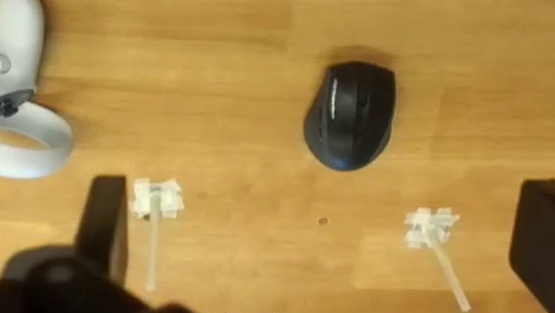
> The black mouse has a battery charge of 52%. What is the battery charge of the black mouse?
The black mouse has a battery charge of 52%.
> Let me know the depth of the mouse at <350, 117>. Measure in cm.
~57.8 centimetres.
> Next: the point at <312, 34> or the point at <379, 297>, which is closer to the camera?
The point at <312, 34>.
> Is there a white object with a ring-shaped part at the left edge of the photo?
Yes, at the left edge.
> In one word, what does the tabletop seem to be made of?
Wood
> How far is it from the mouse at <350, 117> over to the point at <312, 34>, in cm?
~7.2 centimetres.
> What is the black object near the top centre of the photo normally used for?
Moving a computer's cursor
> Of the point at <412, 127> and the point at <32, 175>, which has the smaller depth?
The point at <32, 175>.
